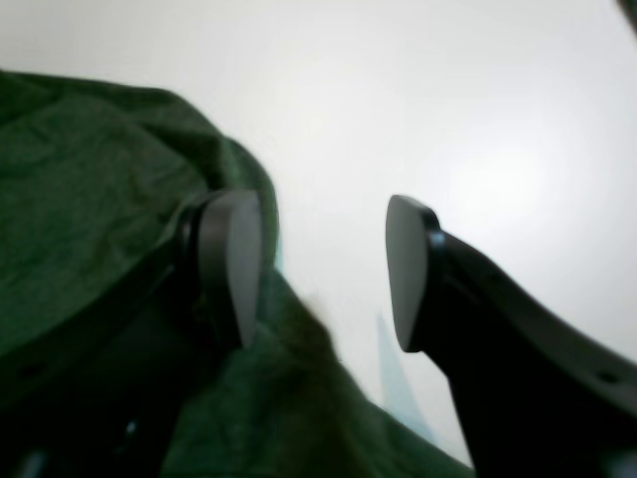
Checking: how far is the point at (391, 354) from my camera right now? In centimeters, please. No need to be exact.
I'd estimate 14 centimeters.

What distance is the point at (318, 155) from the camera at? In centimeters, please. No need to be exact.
Depth: 17 centimeters.

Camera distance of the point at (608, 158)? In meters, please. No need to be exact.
0.17 meters or so.

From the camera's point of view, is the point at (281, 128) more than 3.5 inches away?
yes

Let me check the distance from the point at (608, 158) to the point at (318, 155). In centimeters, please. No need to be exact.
I'd say 14 centimeters.

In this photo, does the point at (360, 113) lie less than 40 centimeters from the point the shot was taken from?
yes

